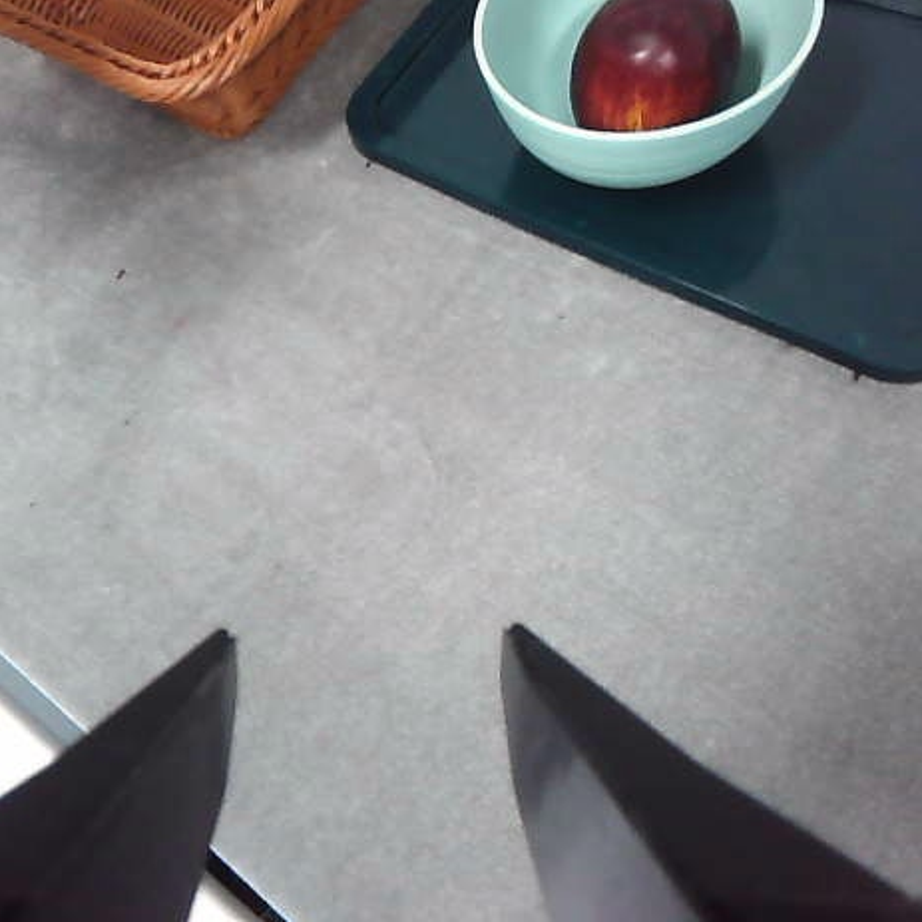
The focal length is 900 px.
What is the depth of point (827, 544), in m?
0.288
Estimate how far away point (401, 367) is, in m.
0.352
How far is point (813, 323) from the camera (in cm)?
31.5
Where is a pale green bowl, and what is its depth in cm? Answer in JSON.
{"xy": [648, 150], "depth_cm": 30.3}
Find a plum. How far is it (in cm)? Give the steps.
Pixel: (656, 50)
Edges: (578, 50), (737, 50)
Apparent span = 737 − 578 = 159 px
True span ≈ 5.5 cm
Depth = focal length × true span / apparent span = 900 × 5.5 / 159 = 31.1 cm
